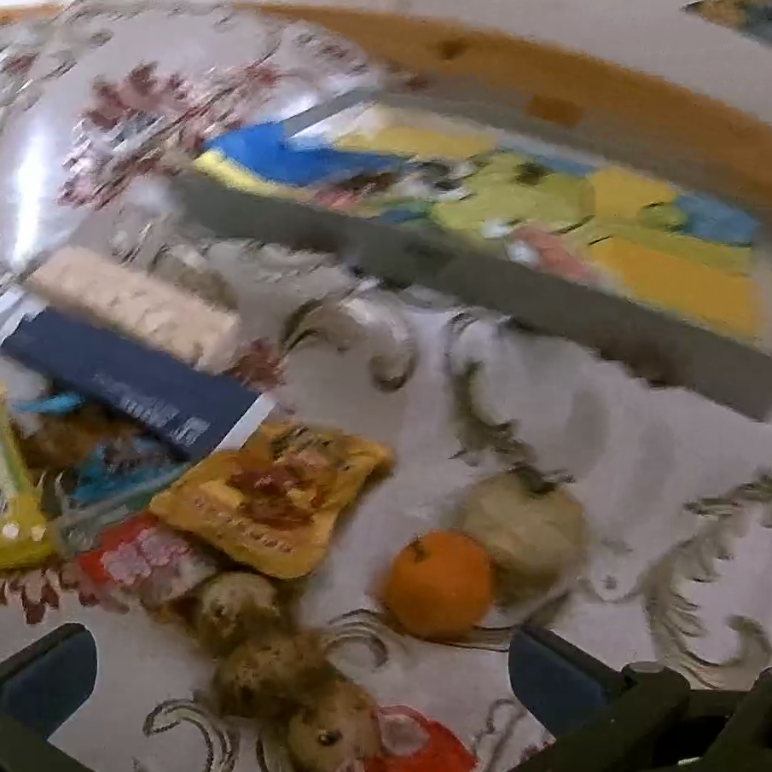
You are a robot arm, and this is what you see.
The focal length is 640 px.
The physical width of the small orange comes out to three centimetres.
